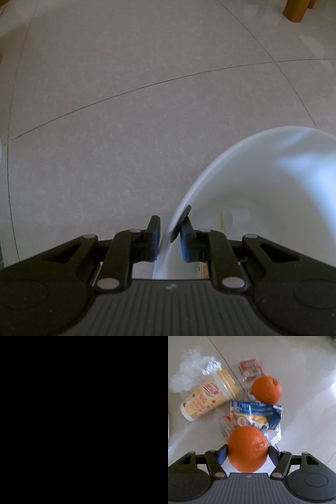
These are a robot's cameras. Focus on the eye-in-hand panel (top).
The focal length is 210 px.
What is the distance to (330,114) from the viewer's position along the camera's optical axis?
40.3cm

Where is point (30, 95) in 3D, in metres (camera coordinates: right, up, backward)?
(-0.343, 0.179, -0.420)

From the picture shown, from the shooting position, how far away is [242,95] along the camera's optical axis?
1.334 feet

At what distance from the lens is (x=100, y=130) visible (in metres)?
0.382

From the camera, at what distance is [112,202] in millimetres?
344

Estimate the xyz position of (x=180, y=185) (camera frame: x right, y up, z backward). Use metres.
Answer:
(0.021, -0.028, -0.351)

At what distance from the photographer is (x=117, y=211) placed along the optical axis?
340mm

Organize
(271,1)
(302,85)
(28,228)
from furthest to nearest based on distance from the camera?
(271,1)
(302,85)
(28,228)

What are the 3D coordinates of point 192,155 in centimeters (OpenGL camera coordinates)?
(4.3, 2.2, -36.6)

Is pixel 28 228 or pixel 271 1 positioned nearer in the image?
pixel 28 228

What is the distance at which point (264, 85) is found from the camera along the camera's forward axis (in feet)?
1.369

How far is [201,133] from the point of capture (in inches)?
14.91

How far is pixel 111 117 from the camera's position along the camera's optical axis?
0.390 meters

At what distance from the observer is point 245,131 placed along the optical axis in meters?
0.382

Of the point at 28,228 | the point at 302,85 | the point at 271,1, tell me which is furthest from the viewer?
the point at 271,1

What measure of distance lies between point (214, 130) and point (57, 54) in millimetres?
465

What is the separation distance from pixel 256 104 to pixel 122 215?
1.125 feet

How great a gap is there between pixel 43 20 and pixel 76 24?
0.633 feet

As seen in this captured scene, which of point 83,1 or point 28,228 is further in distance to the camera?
point 83,1

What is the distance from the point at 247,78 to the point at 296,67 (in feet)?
0.577

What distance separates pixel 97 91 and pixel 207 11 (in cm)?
41.6

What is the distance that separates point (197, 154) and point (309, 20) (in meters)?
0.754
